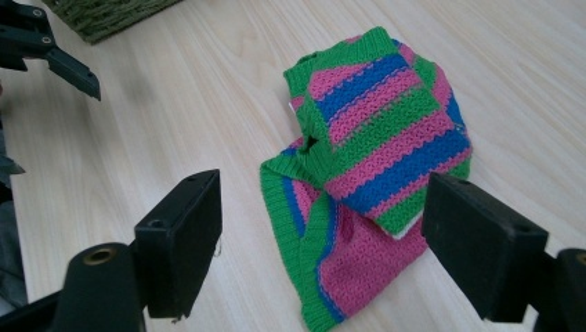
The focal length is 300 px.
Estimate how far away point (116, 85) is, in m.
0.295
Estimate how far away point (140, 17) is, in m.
0.317
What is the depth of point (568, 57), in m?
0.231
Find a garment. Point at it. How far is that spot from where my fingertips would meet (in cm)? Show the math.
Where the fingertips would meet: pixel (316, 183), depth ≈ 11.2 cm
Garment: pixel (375, 107), depth ≈ 17.2 cm
Ahead = object depth - fingertip depth = 17.2 - 11.2 = 6.0 cm
Right of the fingertips ≈ 3.9 cm
Down from the fingertips ≈ -4.0 cm
Straight-line distance = sqrt(ahead^2 + right^2 + down^2) = sqrt(6.0^2 + 3.9^2 + (-4.0)^2) = 8.2 cm
